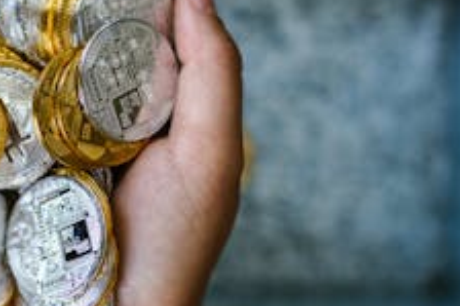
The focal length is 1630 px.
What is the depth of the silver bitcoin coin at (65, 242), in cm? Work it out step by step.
Opposite edges: (58, 175), (58, 296)
Real size ≈ 3.8 cm
Size in pixels = 296 - 175 = 121 px
Distance = focal length * real size / size in pixels = 1630 * 3.8 / 121 = 51.2 cm
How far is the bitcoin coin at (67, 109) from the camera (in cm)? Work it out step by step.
Opposite edges: (51, 61), (124, 164)
Real size ≈ 4.0 cm
Size in pixels = sqrt((124 - 51)^2 + (164 - 61)^2) = 126 px
Distance = focal length * real size / size in pixels = 1630 * 4.0 / 126 = 51.7 cm
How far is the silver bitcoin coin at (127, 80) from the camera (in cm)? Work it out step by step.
Opposite edges: (127, 19), (127, 142)
Real size ≈ 3.9 cm
Size in pixels = 142 - 19 = 123 px
Distance = focal length * real size / size in pixels = 1630 * 3.9 / 123 = 51.7 cm
